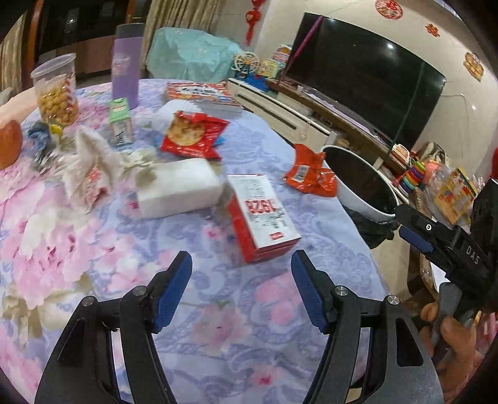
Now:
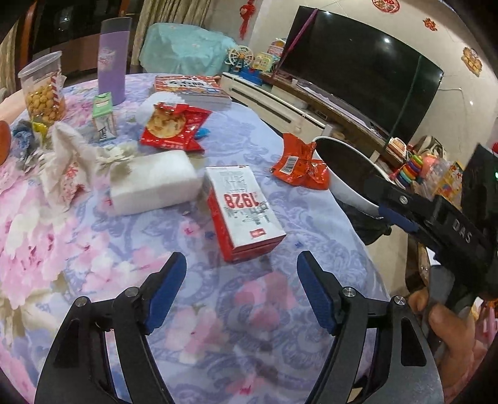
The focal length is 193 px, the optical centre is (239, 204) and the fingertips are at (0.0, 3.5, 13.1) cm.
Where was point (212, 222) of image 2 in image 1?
[232, 226]
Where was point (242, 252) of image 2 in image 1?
[263, 253]
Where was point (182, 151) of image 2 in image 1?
[203, 159]
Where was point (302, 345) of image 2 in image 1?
[315, 339]
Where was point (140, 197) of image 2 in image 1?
[166, 202]
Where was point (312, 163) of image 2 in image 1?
[322, 172]
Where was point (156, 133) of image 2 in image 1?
[176, 141]
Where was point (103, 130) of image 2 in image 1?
[120, 135]
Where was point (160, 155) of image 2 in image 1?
[183, 162]
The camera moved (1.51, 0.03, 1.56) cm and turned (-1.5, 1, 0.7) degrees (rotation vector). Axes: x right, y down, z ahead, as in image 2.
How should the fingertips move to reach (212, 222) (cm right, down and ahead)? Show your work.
Same point in image 1: (232, 226)
Lens distortion: small
Corrected for the turn = (232, 226) rotated by (1.5, -1, -0.7) degrees = (229, 221)
Disparity in x = 229 - 212 = 17 px
Pixels from centre = 229 - 239 = -10 px
Depth = (focal length * move right - pixels from centre * move ahead) / disparity = (193 * 1.51 - (-10) * 1.56) / 17 = (291.43 - (-15.6)) / 17 = 307.03 / 17 = 18.1 cm
Right of the camera = (x - centre x) * depth / focal length = (212 - 239) * 18.1 / 193 = -2.5 cm
Down from the camera = (y - centre y) * depth / focal length = (222 - 204) * 18.1 / 193 = 1.7 cm
From the fingertips = (right, down, depth) - fingertips = (-2.5, 1.7, 18.1) - (0.0, 3.5, 13.1) = (-2.5, -1.8, 5.0) cm
If I closed now, would that point be between the fingertips? no
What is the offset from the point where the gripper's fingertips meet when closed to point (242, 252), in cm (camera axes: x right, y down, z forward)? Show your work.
Same point in image 1: (263, 253)
Lens distortion: small
Corrected for the turn = (263, 253) rotated by (1.5, -1, -0.7) degrees = (260, 247)
Disparity in x = 260 - 242 = 18 px
Pixels from centre = 260 - 239 = 21 px
Depth = (focal length * move right - pixels from centre * move ahead) / disparity = (193 * 1.51 - 21 * 1.56) / 18 = (291.43 - 32.76) / 18 = 258.67 / 18 = 14.4 cm
Right of the camera = (x - centre x) * depth / focal length = (242 - 239) * 14.4 / 193 = 0.2 cm
Down from the camera = (y - centre y) * depth / focal length = (252 - 204) * 14.4 / 193 = 3.6 cm
From the fingertips = (right, down, depth) - fingertips = (0.2, 3.6, 14.4) - (0.0, 3.5, 13.1) = (0.2, 0.1, 1.3) cm
If I closed now, would that point be between the fingertips? maybe
